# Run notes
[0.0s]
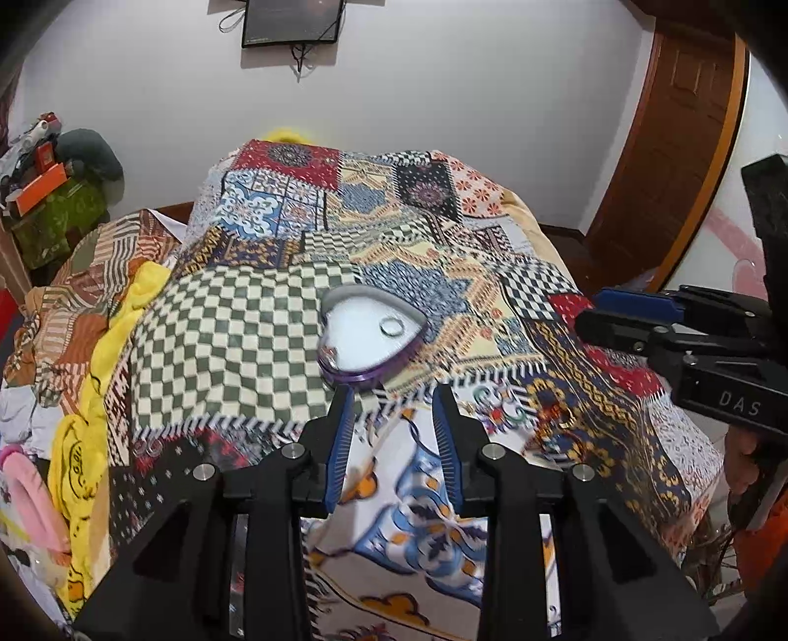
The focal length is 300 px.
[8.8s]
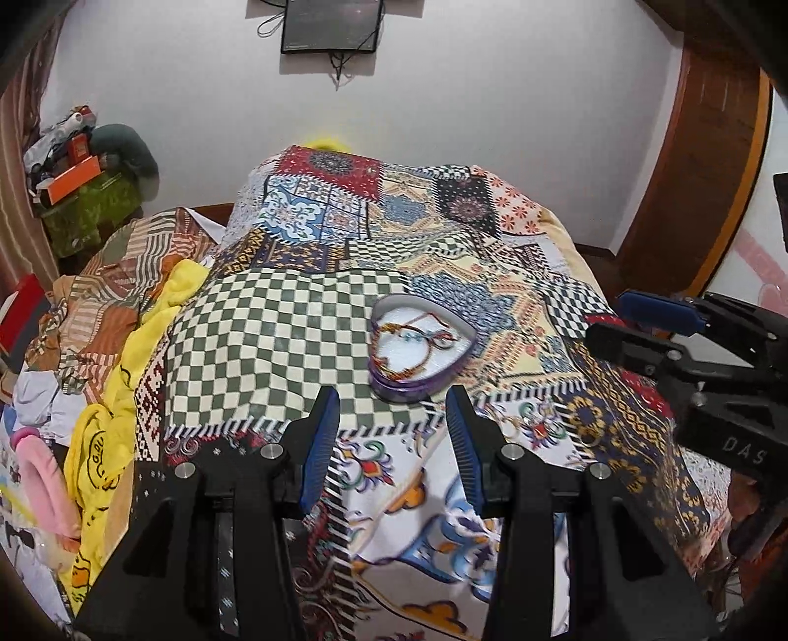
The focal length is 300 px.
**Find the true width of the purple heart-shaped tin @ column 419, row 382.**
3.4 inches or so.

